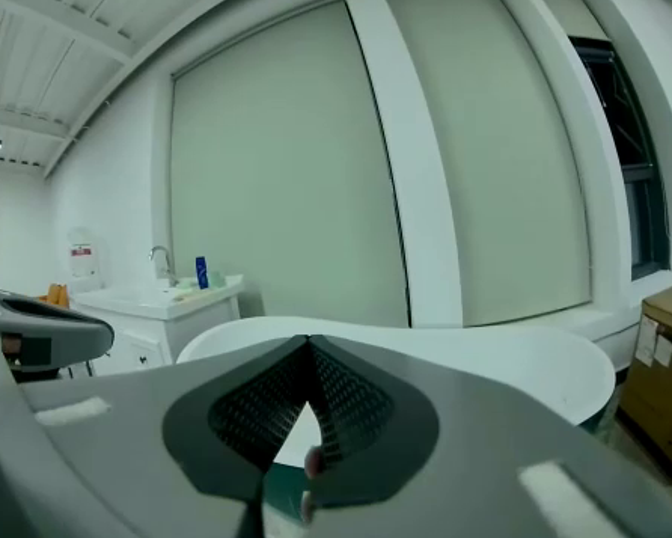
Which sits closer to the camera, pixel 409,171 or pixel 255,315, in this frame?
pixel 409,171
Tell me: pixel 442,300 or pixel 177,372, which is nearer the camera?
pixel 177,372
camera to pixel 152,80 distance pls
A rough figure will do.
~1.07 metres
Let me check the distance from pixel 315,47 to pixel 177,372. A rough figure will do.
~1.59 metres
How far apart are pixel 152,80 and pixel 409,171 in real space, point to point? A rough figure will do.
~2.05 metres
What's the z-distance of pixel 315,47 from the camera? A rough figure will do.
~0.95 metres
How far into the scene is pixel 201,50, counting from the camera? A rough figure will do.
~1.03 metres
